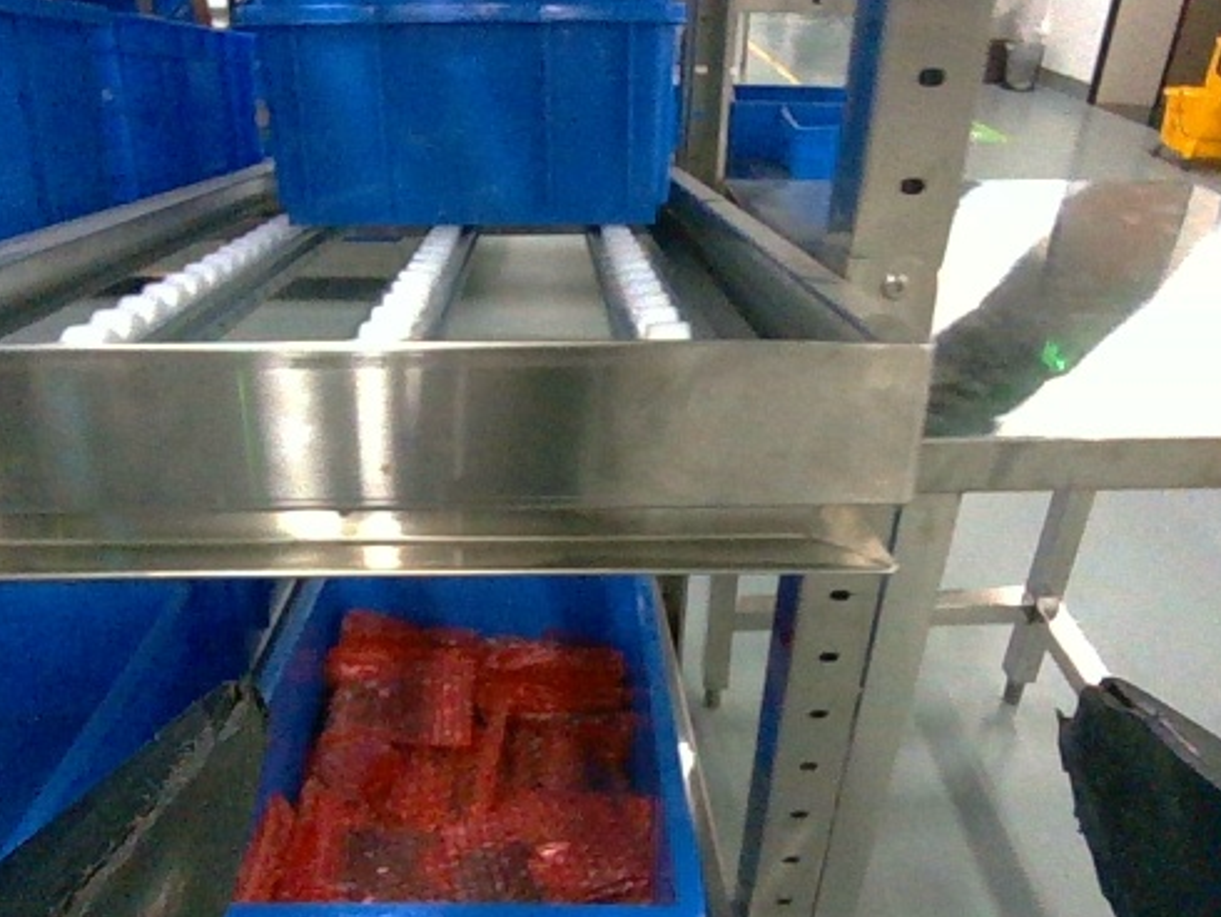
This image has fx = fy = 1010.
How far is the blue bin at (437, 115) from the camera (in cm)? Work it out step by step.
Real span ≈ 32.1 cm
Endpoints: (271, 118), (670, 113)
Span in pixels = √((670 - 271)² + (118 - 113)²) = 399 px
Distance from the camera = focal length · real span / span in pixels = 1010 · 32.1 / 399 = 81.3 cm
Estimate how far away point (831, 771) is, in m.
0.69
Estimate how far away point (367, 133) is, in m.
0.81
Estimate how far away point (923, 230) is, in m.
0.49
